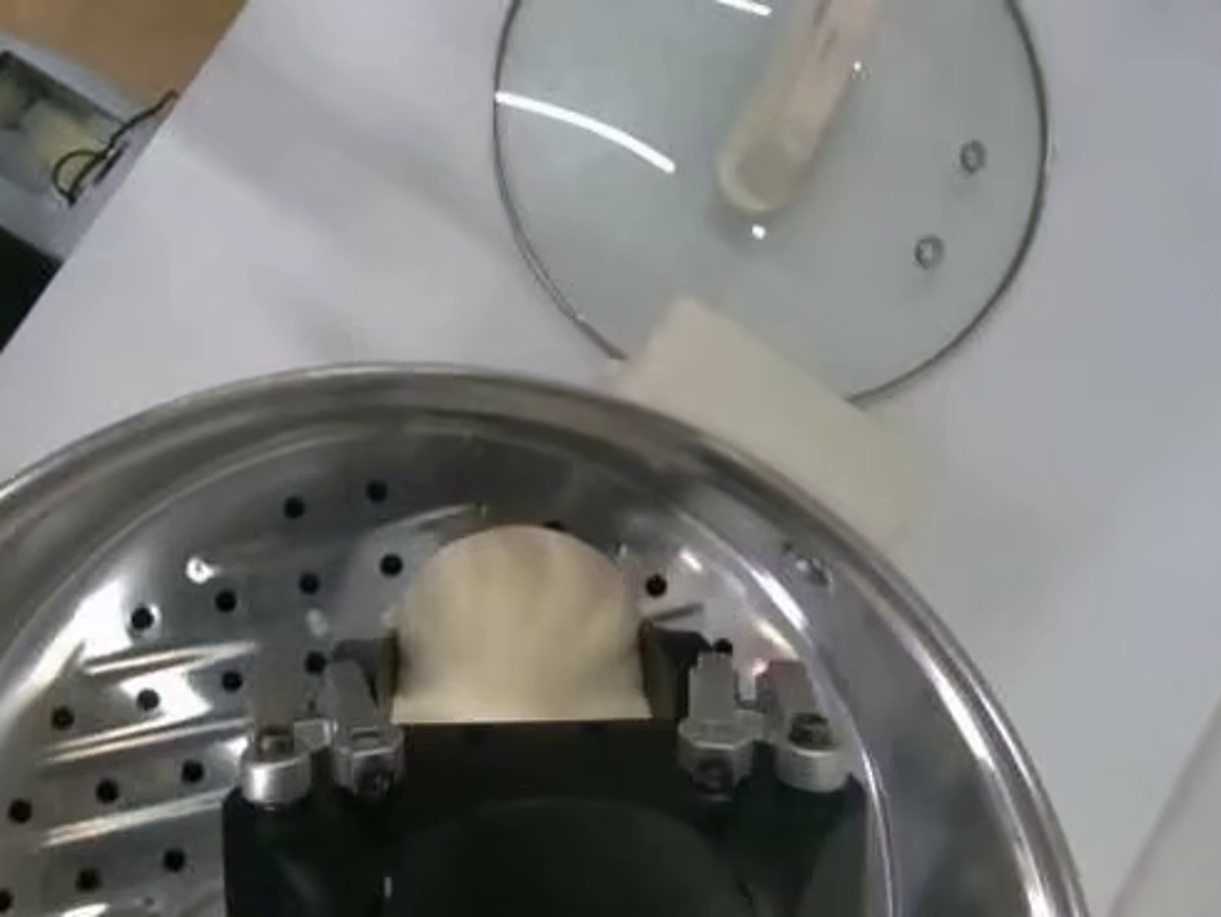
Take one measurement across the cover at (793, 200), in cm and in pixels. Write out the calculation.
True span ≈ 27.7 cm
Edges: (504, 200), (1040, 200)
Span in pixels = 1040 − 504 = 536 px
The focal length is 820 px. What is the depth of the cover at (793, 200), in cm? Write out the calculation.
Distance = focal length × true span ÷ span in pixels = 820 × 27.7 ÷ 536 = 42.4 cm
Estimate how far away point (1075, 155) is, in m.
0.423
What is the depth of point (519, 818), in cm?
13.1
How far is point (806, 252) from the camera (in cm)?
41.1
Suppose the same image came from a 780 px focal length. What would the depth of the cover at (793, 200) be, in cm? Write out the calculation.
Distance = focal length × true span ÷ span in pixels = 780 × 27.7 ÷ 536 = 40.3 cm
